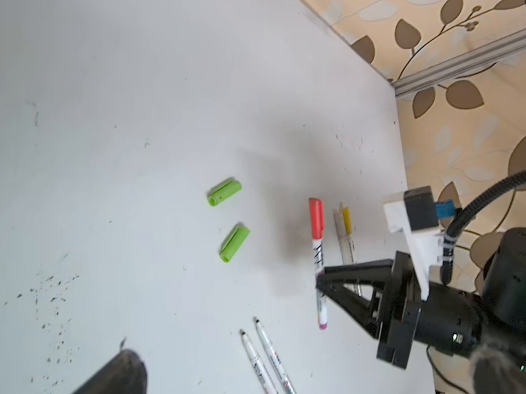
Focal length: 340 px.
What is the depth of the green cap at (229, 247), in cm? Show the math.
Actual size ≈ 4.0 cm
Edge pixels: (221, 259), (244, 227)
Apparent size = sqrt((244 - 221)^2 + (259 - 227)^2) = 39 px
Depth = focal length * actual size / apparent size = 340 * 4.0 / 39 = 34.9 cm
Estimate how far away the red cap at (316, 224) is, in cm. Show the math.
Actual size ≈ 4.5 cm
Edge pixels: (315, 198), (318, 239)
Apparent size = sqrt((318 - 315)^2 + (239 - 198)^2) = 41 px
Depth = focal length * actual size / apparent size = 340 * 4.5 / 41 = 37.3 cm
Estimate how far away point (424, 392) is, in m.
0.670
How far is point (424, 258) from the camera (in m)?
0.320
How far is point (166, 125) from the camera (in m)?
0.322
